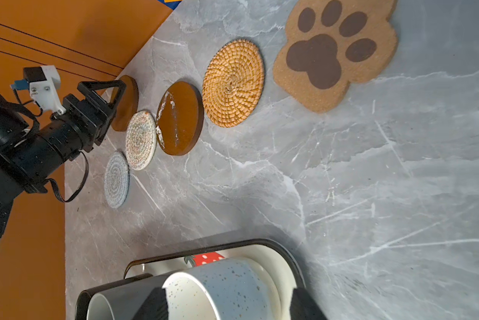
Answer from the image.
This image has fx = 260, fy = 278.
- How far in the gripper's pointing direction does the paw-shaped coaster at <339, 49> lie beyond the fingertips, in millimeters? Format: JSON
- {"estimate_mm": 198}
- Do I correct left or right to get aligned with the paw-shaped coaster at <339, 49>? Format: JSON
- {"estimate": "right"}
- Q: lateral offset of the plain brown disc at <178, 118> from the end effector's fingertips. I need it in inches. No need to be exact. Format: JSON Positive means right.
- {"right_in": -3}
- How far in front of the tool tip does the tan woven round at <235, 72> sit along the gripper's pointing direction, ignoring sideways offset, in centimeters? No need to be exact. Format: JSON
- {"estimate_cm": 28}
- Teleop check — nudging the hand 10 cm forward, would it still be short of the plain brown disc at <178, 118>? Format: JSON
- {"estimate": true}
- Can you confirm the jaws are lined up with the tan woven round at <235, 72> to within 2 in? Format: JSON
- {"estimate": true}
